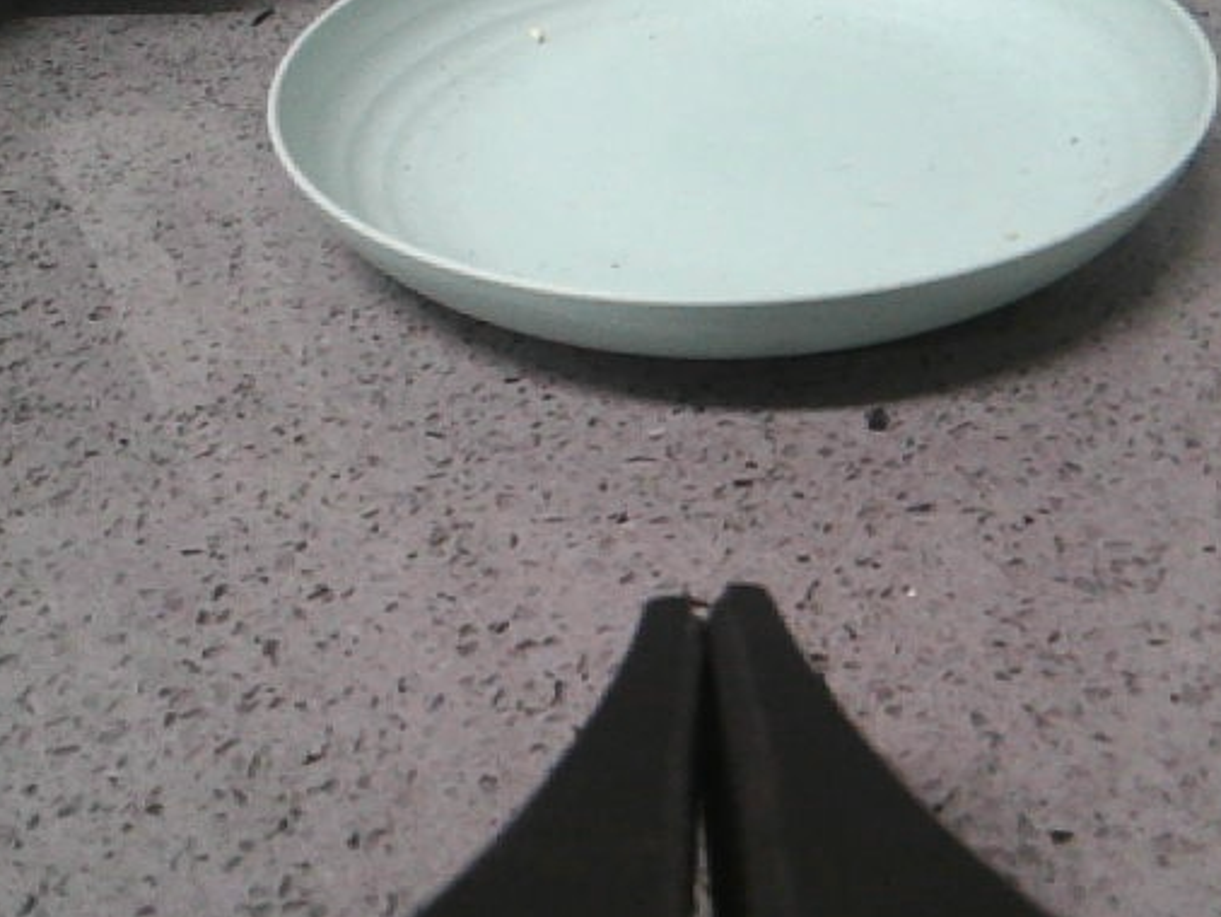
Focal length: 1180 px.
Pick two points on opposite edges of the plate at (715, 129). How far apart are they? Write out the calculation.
Actual size: about 18.6 cm
Opposite edges: (271, 126), (1207, 126)
Size in the image = 1207 - 271 = 936 px
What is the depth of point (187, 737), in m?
0.159
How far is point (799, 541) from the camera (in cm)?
18.3
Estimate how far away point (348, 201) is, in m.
0.248
